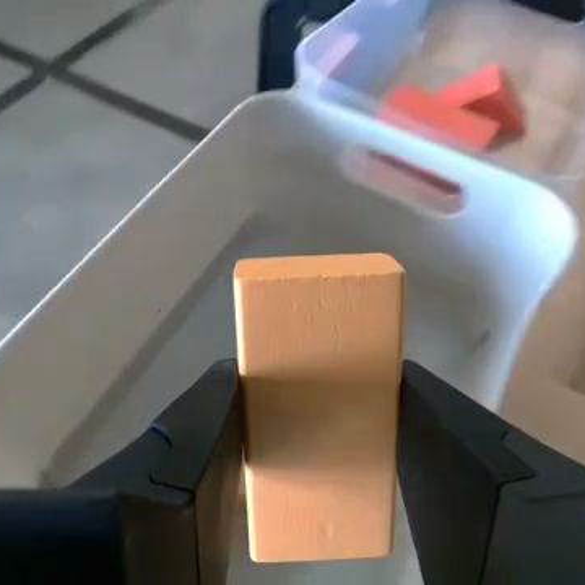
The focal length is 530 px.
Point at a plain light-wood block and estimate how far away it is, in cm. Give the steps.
Pixel: (320, 317)
Endpoints: (246, 411), (397, 404)
Apparent size = sqrt((397 - 246)**2 + (411 - 404)**2) = 151 px
Actual size ~ 2.7 cm
Depth = focal length * actual size / apparent size = 530 * 2.7 / 151 = 9.5 cm
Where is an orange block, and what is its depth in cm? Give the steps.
Pixel: (450, 119)
Endpoints: (385, 99), (494, 137)
Apparent size = sqrt((494 - 385)**2 + (137 - 99)**2) = 115 px
Actual size ~ 6.4 cm
Depth = focal length * actual size / apparent size = 530 * 6.4 / 115 = 29.5 cm
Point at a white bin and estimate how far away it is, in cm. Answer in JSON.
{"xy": [129, 330], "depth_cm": 21.3}
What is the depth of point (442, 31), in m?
0.380
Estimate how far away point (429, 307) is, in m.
0.264
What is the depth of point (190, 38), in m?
1.895
